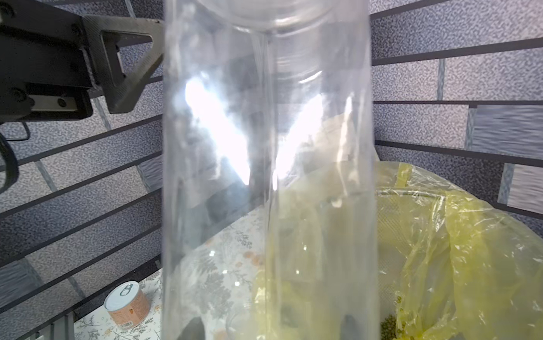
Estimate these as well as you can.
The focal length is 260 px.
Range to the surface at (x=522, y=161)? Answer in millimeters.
467 millimeters

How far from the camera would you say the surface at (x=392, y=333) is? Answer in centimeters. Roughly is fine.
37 centimeters

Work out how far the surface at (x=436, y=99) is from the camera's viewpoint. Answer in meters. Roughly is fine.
0.54 meters

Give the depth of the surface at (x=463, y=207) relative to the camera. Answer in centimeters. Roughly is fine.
28 centimeters

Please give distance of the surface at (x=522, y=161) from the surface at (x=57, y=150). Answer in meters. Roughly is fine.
0.93 meters

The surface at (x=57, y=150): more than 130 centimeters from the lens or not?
no

